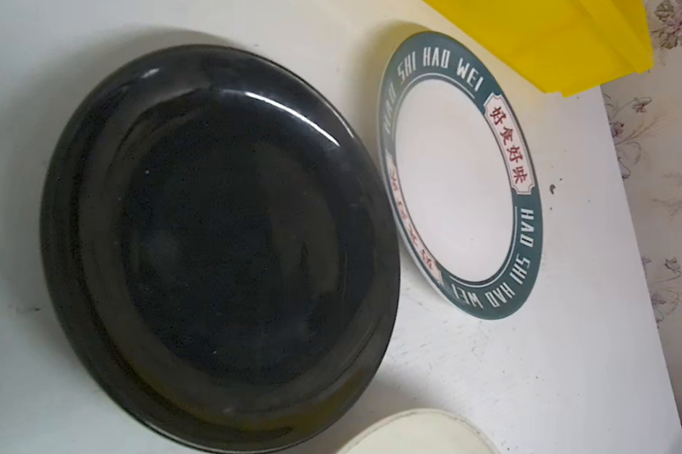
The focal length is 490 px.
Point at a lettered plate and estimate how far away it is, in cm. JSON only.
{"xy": [455, 152], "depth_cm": 33.4}
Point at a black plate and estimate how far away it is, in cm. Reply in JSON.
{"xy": [224, 254], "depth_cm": 19.3}
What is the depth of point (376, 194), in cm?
24.9
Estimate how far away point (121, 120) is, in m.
0.17
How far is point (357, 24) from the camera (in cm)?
29.1
